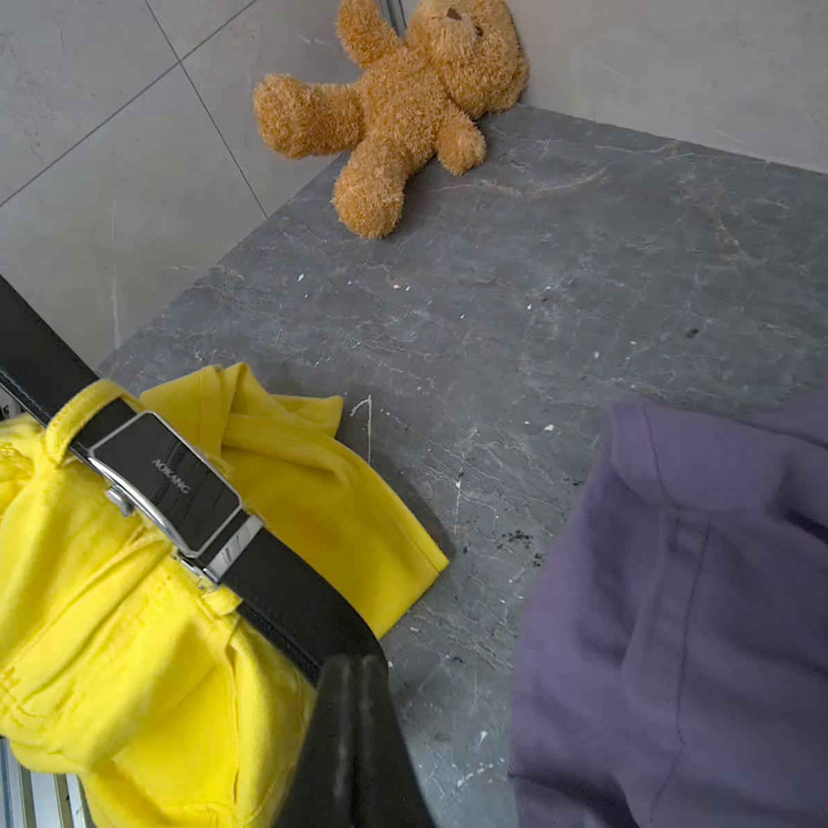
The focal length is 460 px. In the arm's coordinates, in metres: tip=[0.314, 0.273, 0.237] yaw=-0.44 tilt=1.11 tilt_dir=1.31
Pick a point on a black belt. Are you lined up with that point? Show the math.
Black belt: pixel (163, 478)
Where the gripper would land if lowered vertically: (488, 738)
Offset right in the image ~ -0.084 m
Offset up in the image ~ 0.066 m
Image right, in the arm's axes = (cos(yaw), sin(yaw)) = (cos(-0.44), sin(-0.44)) = (0.905, -0.426)
Image up, in the arm's axes = (-sin(yaw), cos(yaw)) = (0.426, 0.905)
Move = offset right * image right + offset up * image up = -0.084 * (0.905, -0.426) + 0.066 * (0.426, 0.905) = (-0.048, 0.096) m
Goal = tip + move = (0.314, 0.273) + (-0.048, 0.096) = (0.266, 0.369) m
Distance to move = sqrt((-0.048)**2 + 0.096**2) = 0.107 m
Lined up (within 0.02 m)? 0.107 >= 0.02, so no
